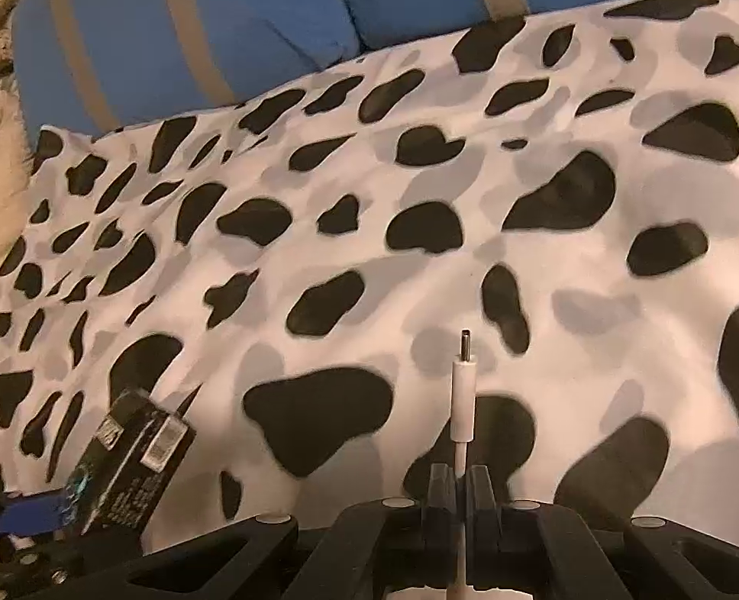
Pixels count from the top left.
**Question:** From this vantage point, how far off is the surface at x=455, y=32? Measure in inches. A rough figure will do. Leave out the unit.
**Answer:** 22

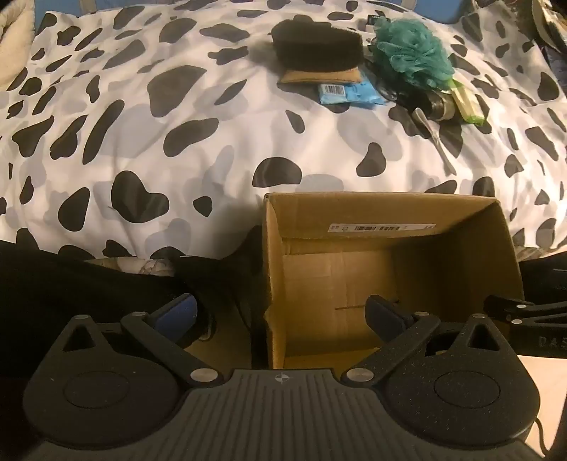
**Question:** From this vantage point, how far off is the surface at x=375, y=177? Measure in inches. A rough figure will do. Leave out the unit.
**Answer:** 10

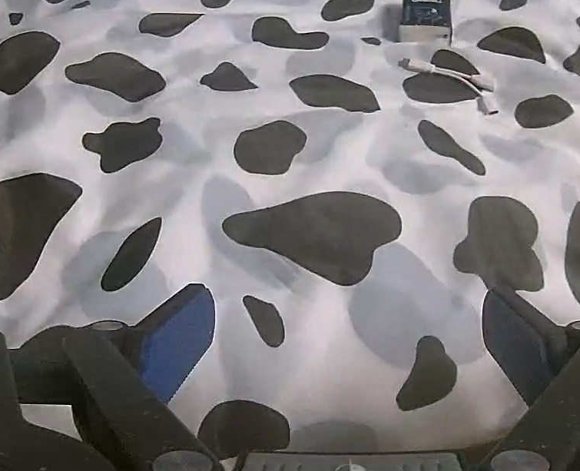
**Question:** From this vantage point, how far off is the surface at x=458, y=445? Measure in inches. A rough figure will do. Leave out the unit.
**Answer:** 12

